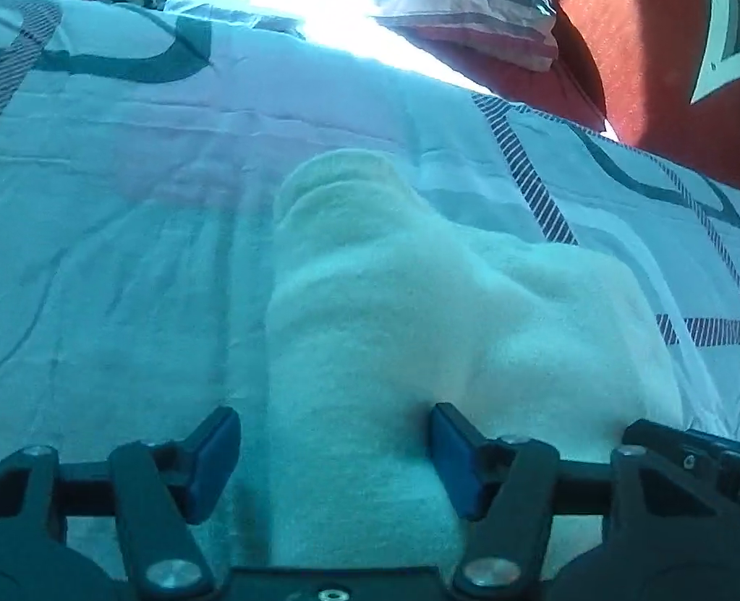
| the surface at 381,307 depth (from camera) | 16.5 centimetres |
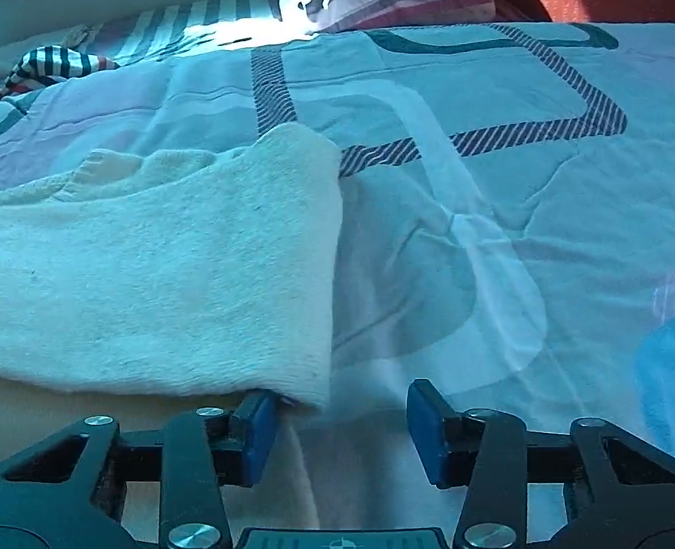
| the surface at 564,367 depth (from camera) | 16.8 centimetres |
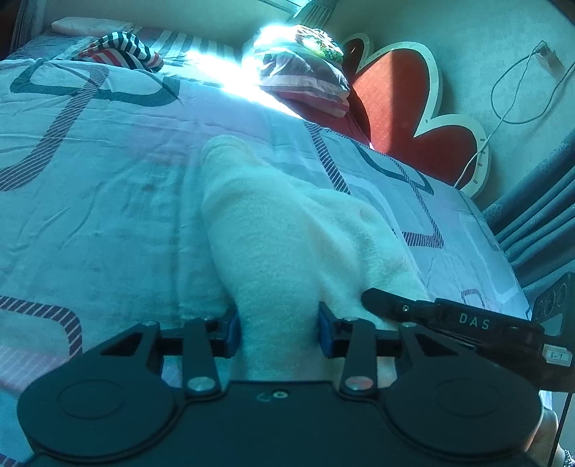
| the surface at 338,89 depth (from camera) | 111.4 centimetres |
